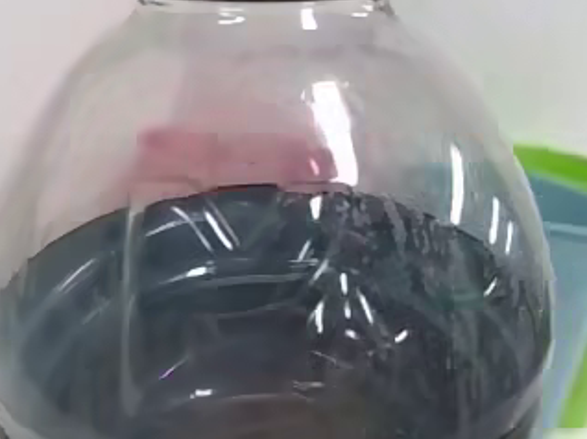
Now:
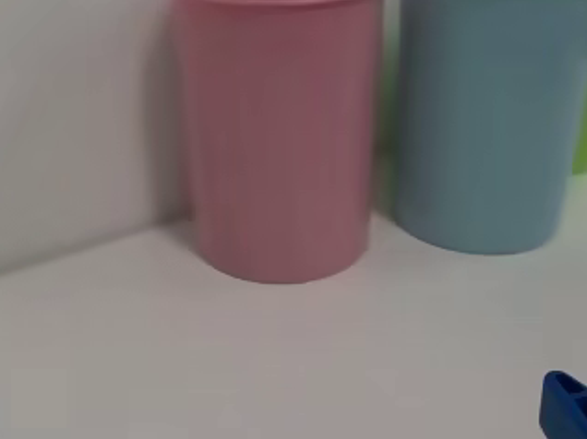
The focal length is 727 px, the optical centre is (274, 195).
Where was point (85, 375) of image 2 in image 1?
out of view
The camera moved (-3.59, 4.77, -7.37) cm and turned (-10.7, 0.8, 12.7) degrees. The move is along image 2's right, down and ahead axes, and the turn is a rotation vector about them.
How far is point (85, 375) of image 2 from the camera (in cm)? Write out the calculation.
Match in image 1: out of view, so can't triangulate
Depth by eye ≈ 48.0 cm
